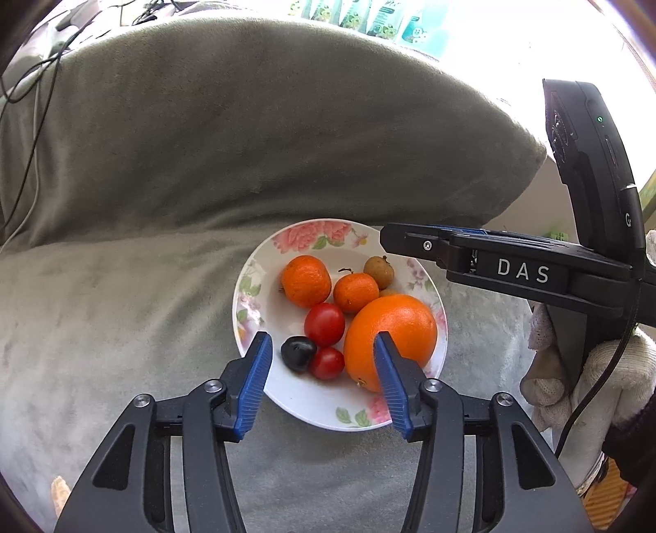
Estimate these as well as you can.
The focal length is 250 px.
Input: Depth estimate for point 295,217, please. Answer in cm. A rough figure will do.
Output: Depth: 27cm.
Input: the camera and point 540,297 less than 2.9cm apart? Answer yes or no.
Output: no
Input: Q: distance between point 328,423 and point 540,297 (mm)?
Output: That's roughly 137mm.
